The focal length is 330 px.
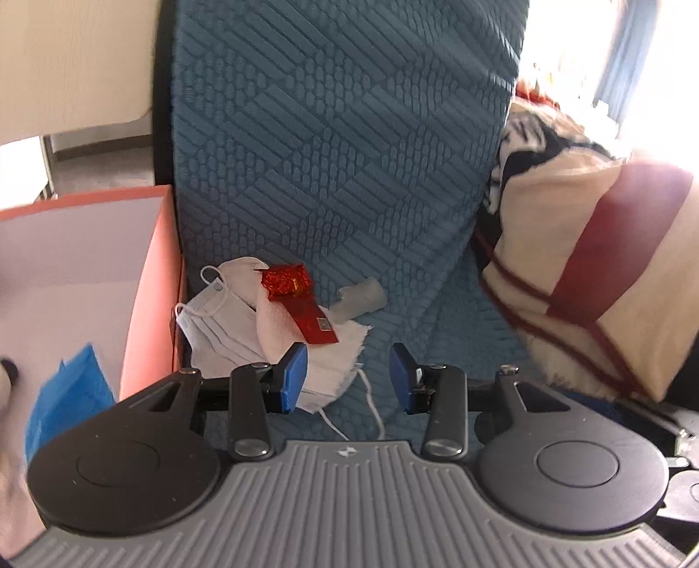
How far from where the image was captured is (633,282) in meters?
0.219

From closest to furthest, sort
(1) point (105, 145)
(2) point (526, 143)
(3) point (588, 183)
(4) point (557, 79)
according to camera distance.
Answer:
(3) point (588, 183) → (2) point (526, 143) → (1) point (105, 145) → (4) point (557, 79)

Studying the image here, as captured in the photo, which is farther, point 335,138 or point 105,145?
point 105,145

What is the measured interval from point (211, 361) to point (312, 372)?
0.091 m

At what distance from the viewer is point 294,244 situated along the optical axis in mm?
350

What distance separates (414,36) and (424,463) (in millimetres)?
321

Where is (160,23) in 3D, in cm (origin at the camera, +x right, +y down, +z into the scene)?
(-16.2, -21.6, 18.1)

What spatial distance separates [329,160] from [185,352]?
0.225 metres

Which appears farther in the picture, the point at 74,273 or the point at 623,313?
the point at 74,273

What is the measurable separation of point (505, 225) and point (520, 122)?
139 mm

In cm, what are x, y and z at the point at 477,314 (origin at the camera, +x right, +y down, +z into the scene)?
(15.8, 4.7, 38.8)

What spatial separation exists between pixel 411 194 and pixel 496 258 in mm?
135

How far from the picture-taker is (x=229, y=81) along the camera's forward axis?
8.91 inches

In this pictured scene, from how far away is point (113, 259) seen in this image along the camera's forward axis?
0.958 feet

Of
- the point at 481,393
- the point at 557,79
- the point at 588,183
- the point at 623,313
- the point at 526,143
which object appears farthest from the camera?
the point at 557,79

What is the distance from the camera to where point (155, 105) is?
0.226m

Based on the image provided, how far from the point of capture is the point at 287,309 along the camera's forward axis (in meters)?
0.308

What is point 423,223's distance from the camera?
0.375 meters

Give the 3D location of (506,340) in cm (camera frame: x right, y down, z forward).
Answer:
(18.5, 7.6, 35.7)

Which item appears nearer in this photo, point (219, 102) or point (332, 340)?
point (219, 102)

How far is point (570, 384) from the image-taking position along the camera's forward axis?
29.6 cm

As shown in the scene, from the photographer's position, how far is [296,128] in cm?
27.1

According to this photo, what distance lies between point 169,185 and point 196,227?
5.2 cm
